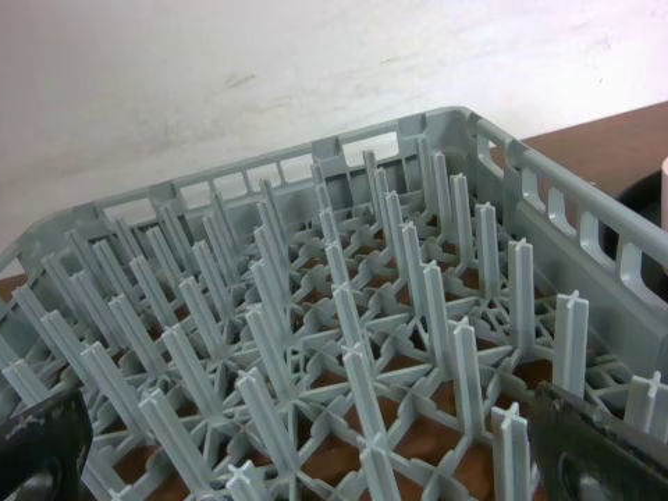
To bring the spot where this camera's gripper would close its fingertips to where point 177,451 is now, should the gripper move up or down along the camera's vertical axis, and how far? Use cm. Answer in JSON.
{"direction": "down", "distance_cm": 7.2}

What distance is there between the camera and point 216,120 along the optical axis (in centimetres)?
56.9

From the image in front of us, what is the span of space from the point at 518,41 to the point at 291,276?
0.410 metres

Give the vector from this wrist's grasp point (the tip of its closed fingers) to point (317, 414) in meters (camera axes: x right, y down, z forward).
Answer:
(-0.005, 0.069, 0.187)

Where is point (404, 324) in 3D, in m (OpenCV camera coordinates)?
(0.051, 0.054, 0.334)

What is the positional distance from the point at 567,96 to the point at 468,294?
0.397m

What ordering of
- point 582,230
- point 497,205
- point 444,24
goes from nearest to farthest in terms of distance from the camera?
point 582,230, point 497,205, point 444,24

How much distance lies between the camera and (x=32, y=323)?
41.4 centimetres

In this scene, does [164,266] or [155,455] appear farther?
[164,266]

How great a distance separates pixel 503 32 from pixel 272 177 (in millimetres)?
333

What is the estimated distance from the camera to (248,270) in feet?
1.522

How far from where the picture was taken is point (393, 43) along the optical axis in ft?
1.803

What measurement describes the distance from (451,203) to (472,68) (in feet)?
0.891

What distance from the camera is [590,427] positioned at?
77 millimetres

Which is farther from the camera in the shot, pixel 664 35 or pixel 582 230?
pixel 664 35

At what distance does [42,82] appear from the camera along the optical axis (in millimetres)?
530

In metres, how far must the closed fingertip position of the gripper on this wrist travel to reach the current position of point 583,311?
0.172

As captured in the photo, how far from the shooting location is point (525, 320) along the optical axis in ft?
0.952

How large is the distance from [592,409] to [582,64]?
630 millimetres

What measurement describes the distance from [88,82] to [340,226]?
358 mm

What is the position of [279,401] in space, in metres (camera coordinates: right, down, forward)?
(-0.036, 0.099, 0.296)

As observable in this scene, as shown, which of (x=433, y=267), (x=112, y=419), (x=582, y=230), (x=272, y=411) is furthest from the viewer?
(x=112, y=419)

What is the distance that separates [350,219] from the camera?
19.71 inches

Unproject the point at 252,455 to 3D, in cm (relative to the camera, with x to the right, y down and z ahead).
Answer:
(-5.0, 12.5, 27.3)

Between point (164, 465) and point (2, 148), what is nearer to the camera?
point (164, 465)

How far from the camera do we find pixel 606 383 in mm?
263

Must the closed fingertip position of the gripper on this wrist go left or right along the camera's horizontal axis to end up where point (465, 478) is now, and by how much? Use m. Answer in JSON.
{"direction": "right", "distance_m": 0.073}
